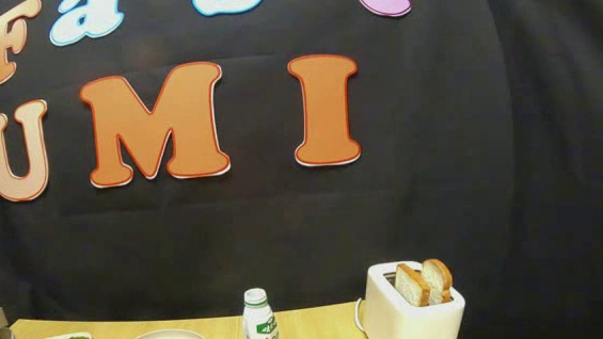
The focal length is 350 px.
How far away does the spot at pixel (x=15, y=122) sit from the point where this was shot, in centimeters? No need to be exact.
67 cm.
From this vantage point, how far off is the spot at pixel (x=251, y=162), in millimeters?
808 mm.
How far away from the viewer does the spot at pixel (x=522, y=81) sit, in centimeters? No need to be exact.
79 cm.
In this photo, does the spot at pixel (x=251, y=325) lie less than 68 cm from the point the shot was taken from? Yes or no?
Yes.
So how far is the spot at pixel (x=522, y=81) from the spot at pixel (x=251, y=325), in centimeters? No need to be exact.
97 cm.
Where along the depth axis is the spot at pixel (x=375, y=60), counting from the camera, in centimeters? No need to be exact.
83 cm.
